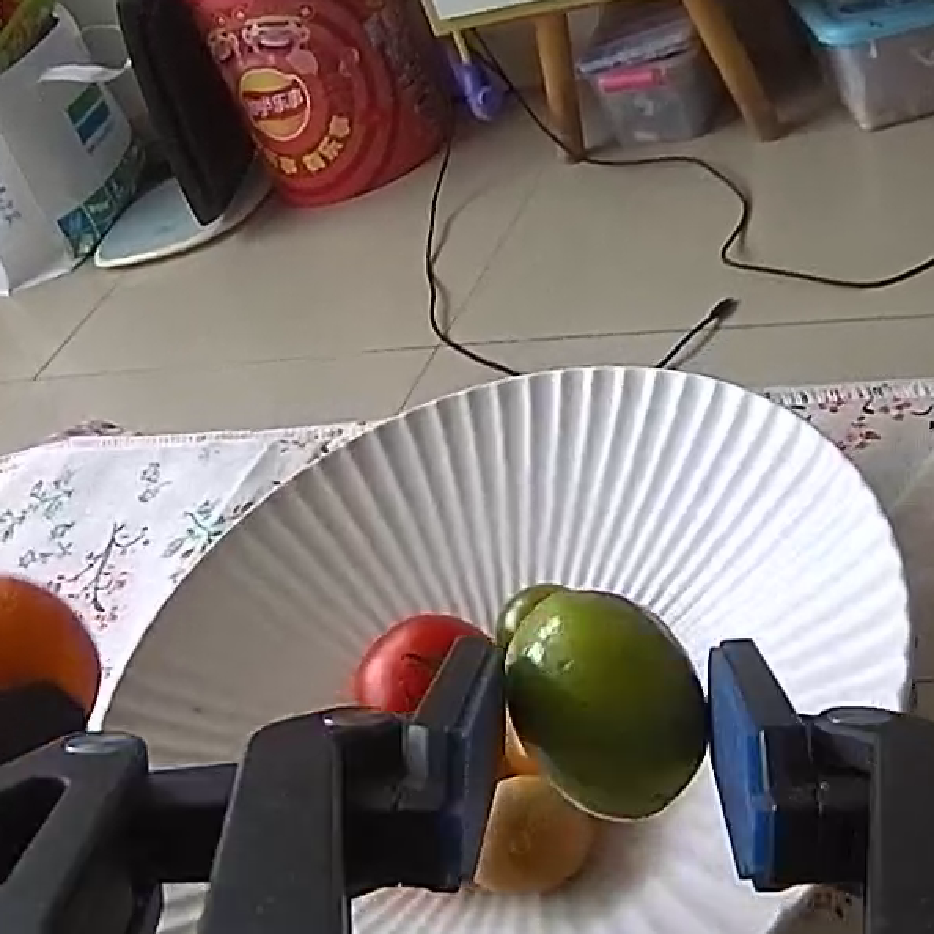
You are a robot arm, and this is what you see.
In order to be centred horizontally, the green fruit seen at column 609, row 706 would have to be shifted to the left.
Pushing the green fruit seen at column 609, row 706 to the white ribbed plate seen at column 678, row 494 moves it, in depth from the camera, farther
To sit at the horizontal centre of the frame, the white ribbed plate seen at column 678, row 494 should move left.
